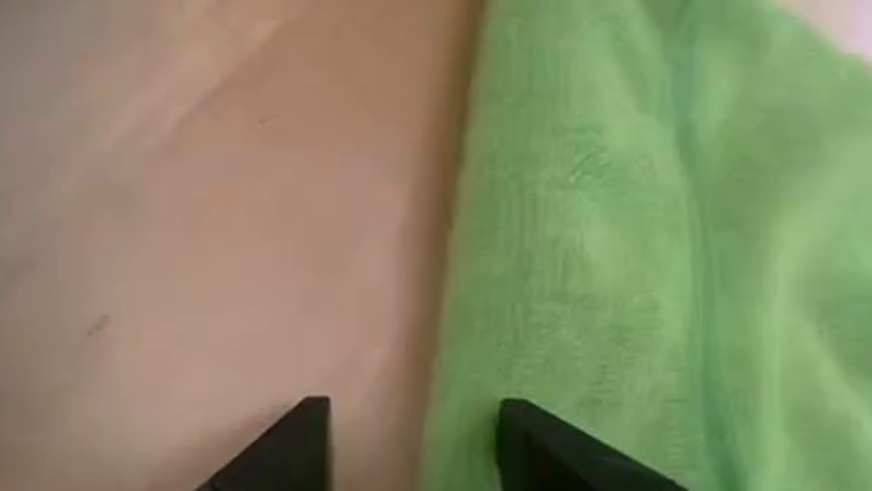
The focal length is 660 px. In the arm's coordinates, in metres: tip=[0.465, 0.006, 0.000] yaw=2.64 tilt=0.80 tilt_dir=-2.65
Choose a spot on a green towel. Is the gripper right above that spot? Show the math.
Green towel: pixel (723, 252)
Where the gripper would land: (402, 438)
Error right in the image ~ 0.083 m
Error up in the image ~ 0.046 m
Image right, in the arm's axes = (cos(yaw), sin(yaw)) = (cos(2.64), sin(2.64)) = (-0.877, 0.481)
Image up, in the arm's axes = (-sin(yaw), cos(yaw)) = (-0.481, -0.877)
Move = error right * image right + error up * image up = 0.083 * (-0.877, 0.481) + 0.046 * (-0.481, -0.877) = (-0.095, 0.000) m
Target = tip + move = (0.465, 0.006) + (-0.095, 0.000) = (0.370, 0.006) m
Distance to move = sqrt((-0.095)**2 + 0.000**2) = 0.095 m
Lined up (within 0.02 m)? 0.095 >= 0.02, so no
